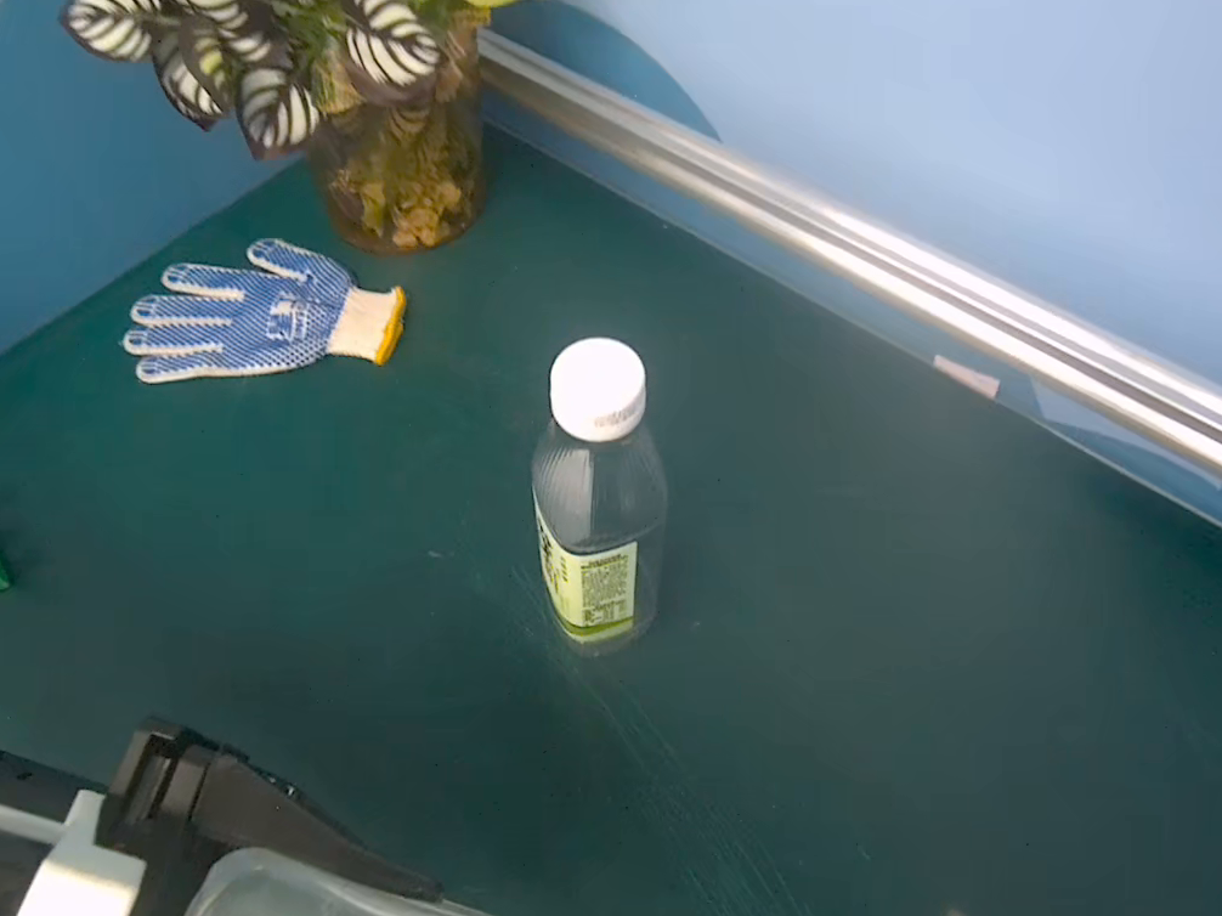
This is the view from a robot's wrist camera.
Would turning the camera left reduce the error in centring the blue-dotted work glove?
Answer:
yes
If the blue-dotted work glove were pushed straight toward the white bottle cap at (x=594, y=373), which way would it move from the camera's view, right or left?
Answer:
right
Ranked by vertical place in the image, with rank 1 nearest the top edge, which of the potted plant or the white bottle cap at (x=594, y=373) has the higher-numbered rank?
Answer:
the white bottle cap
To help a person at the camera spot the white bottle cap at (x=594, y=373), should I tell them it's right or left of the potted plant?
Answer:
right
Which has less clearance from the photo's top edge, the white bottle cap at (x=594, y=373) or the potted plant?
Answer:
the potted plant
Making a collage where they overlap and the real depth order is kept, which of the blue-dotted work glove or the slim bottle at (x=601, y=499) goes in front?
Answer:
the slim bottle
